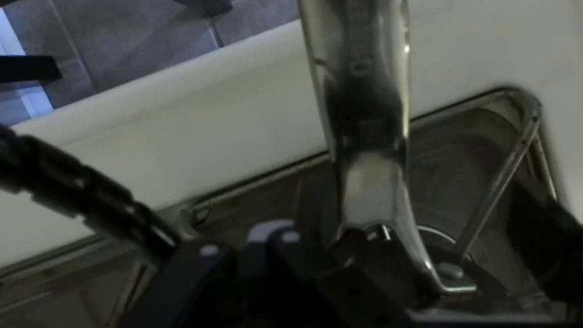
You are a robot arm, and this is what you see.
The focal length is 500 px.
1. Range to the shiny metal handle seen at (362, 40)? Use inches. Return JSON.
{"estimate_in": 5.2}
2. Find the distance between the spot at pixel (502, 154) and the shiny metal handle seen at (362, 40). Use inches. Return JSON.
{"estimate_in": 7.6}
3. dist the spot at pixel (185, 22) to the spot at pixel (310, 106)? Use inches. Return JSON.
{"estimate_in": 36.3}
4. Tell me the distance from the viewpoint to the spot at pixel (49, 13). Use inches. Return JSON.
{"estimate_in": 44.3}
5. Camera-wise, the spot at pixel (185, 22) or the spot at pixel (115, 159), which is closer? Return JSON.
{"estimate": "spot at pixel (115, 159)"}
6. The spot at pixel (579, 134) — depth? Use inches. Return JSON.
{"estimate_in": 10.9}
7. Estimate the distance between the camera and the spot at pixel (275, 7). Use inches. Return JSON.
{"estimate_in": 43.6}
